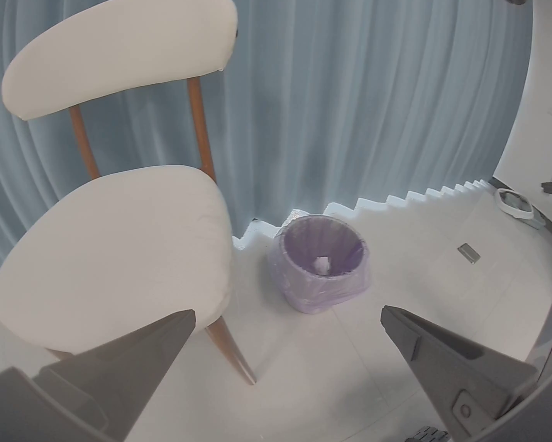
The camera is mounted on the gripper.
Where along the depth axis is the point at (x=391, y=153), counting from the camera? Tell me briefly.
Around 33.9 inches.

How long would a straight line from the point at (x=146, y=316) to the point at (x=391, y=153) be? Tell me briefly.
The distance is about 42.0 inches.

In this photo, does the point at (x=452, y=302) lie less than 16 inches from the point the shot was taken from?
No

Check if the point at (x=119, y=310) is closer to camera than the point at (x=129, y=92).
Yes

